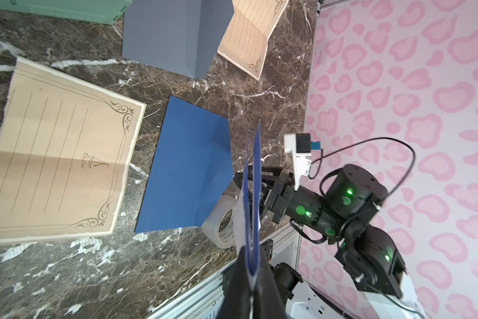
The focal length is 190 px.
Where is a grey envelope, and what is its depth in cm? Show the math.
Pixel: (178, 16)
Edge pixels: (123, 23), (226, 28)
Size in the image = sqrt((226 - 123)**2 + (28 - 23)**2) = 103 px
Actual size ~ 15.0 cm
Distance from the camera = focal length * actual size / size in the image = 190 * 15.0 / 103 = 27.7 cm
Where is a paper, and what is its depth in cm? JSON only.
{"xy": [54, 189], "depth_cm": 22.8}
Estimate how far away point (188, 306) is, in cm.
42.4
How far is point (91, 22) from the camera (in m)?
0.232
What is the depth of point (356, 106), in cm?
62.6
